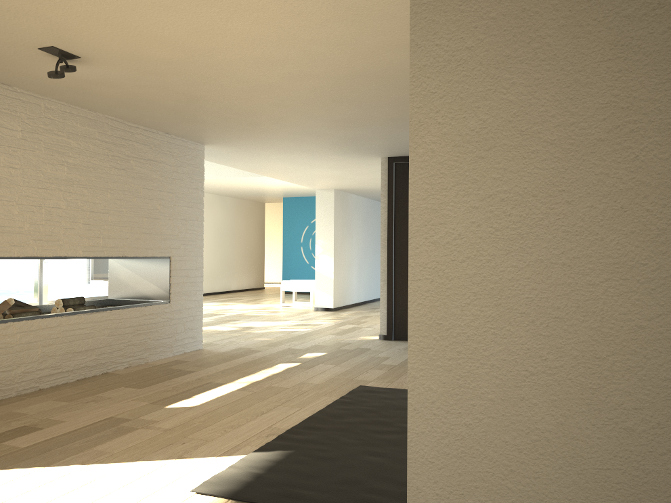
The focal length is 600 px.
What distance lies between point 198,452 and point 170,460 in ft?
0.48

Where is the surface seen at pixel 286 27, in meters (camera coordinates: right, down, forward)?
(-0.23, -1.03, 2.74)

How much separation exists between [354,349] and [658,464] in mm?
4672

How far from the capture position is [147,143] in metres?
4.96

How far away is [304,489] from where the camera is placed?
90.9 inches

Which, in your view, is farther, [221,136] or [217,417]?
[221,136]

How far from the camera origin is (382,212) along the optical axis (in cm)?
643

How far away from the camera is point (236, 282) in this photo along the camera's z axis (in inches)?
552

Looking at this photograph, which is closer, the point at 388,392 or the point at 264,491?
the point at 264,491

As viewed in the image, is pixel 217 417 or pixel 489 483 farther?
pixel 217 417

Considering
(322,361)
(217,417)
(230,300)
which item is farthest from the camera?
(230,300)

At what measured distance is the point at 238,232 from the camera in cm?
1409

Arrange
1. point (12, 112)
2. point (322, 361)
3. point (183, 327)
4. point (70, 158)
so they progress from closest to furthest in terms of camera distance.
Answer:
point (12, 112)
point (70, 158)
point (322, 361)
point (183, 327)

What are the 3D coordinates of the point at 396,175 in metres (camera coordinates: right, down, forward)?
(0.65, -0.82, 6.40)

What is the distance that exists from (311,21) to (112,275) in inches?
144

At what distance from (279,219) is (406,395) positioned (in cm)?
1443

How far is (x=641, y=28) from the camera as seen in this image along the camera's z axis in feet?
3.80

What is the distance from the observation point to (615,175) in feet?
3.85

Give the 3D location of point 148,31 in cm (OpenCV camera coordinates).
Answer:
(-88, -103, 280)

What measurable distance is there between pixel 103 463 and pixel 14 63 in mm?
2211

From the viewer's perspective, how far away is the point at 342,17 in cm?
262

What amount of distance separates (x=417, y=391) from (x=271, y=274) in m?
16.9

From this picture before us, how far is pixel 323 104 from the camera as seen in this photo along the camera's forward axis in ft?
13.7
